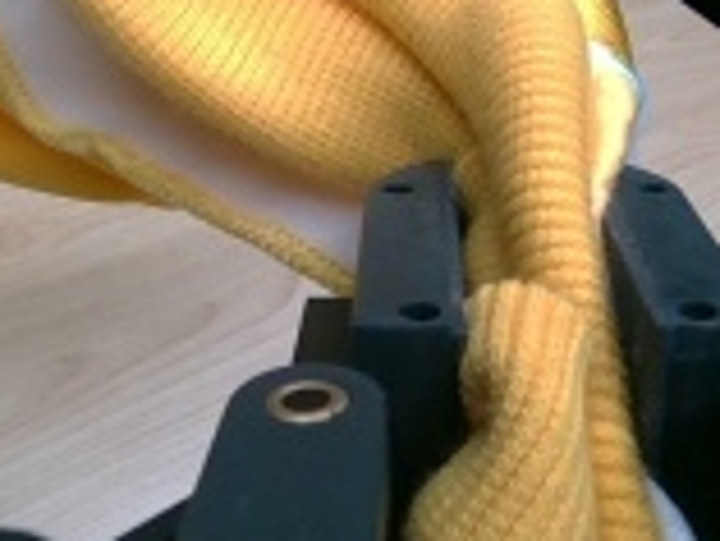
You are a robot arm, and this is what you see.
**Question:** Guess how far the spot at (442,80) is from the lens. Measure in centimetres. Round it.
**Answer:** Roughly 12 centimetres.

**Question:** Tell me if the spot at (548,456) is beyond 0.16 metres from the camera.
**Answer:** nope

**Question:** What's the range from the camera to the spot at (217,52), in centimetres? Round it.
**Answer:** Around 12 centimetres.

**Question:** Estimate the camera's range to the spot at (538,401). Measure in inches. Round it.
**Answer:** That's 3 inches.

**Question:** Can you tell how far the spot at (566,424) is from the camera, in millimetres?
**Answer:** Around 74 millimetres.

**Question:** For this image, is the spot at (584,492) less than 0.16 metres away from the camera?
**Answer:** yep

